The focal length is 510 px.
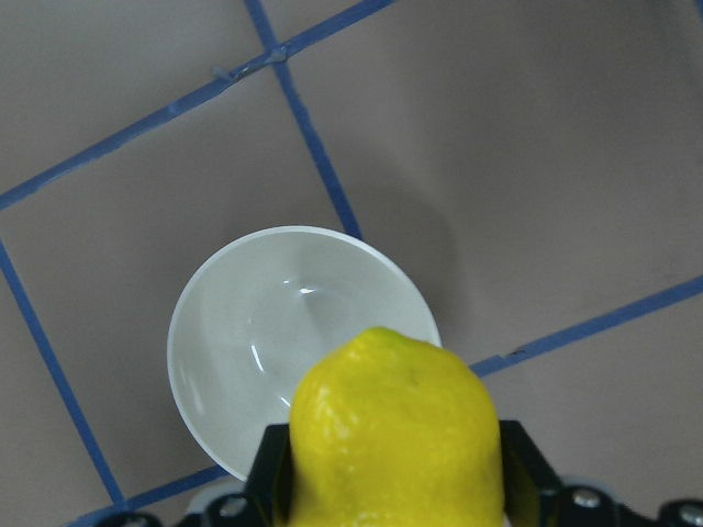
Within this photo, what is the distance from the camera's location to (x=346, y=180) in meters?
0.331

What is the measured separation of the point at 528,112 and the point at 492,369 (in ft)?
0.535

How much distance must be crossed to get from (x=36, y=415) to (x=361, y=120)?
323 millimetres

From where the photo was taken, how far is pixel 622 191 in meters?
0.309

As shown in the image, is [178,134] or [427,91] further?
[178,134]

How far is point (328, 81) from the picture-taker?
0.325 m

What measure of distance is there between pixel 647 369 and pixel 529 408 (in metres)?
0.076

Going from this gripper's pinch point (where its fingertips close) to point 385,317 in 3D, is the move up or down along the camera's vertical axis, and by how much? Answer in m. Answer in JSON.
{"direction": "up", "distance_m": 0.024}

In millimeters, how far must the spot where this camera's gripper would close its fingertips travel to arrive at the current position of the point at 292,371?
196

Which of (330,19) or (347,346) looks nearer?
(347,346)

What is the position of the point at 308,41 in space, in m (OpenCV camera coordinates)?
(-0.028, -0.142, 0.323)

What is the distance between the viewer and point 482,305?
0.328 meters

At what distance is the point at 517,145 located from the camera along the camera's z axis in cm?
31.4

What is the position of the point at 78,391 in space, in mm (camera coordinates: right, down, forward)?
(-202, 93, 374)

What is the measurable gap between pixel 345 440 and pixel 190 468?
0.939 feet

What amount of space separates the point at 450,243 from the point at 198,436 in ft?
0.630

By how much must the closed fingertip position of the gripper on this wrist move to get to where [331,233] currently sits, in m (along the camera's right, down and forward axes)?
(-0.024, -0.076, 0.126)

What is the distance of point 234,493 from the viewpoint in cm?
11.6

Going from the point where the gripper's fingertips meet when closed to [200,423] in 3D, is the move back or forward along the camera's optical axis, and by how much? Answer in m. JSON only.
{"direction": "forward", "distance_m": 0.138}

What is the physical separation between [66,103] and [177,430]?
242 mm

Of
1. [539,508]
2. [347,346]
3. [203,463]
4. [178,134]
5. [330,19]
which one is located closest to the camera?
[539,508]

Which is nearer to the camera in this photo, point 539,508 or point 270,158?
point 539,508

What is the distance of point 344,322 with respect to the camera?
13.43 inches

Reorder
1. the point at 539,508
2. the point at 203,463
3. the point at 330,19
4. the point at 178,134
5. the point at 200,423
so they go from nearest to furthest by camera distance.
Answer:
the point at 539,508, the point at 200,423, the point at 330,19, the point at 178,134, the point at 203,463

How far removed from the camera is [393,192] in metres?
0.327

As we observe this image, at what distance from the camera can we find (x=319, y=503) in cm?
12.8

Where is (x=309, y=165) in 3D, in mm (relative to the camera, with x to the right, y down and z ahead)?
(-29, -65, 333)
